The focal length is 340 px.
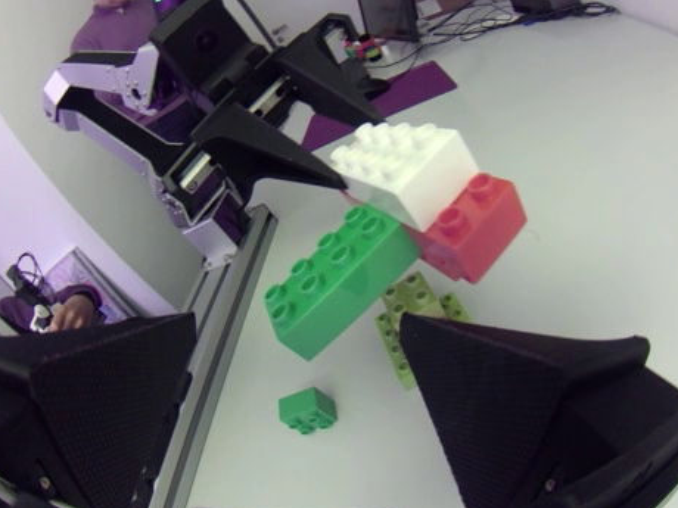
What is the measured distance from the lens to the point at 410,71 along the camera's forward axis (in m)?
0.721

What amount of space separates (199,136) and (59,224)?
4.437 feet

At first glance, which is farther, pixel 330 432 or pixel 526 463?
pixel 330 432

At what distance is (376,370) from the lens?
24.8cm

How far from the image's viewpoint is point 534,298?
0.218 metres

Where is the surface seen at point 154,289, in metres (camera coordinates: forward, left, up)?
(1.239, 0.761, -0.157)

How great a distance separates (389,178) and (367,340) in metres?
0.194

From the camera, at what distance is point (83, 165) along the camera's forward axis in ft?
3.318

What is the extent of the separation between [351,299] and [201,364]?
23.5 cm

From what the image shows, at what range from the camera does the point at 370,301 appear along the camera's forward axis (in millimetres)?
131

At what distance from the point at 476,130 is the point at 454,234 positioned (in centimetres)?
37.8

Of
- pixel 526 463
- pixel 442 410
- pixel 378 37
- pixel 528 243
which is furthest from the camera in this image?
pixel 378 37

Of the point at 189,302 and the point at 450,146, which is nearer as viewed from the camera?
the point at 450,146

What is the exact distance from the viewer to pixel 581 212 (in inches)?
9.34

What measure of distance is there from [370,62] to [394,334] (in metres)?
1.018

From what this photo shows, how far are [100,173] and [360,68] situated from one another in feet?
3.532

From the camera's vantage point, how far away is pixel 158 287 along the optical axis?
126.3cm

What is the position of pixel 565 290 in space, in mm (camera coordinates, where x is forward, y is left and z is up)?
(206, -168, -29)

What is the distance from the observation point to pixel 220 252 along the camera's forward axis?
42.1 centimetres

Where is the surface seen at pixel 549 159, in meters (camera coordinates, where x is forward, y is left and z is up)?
(0.299, -0.228, 0.095)

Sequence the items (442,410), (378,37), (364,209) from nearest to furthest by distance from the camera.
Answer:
(442,410) → (364,209) → (378,37)

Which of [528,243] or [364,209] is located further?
[528,243]

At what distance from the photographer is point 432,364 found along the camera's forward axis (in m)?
0.095
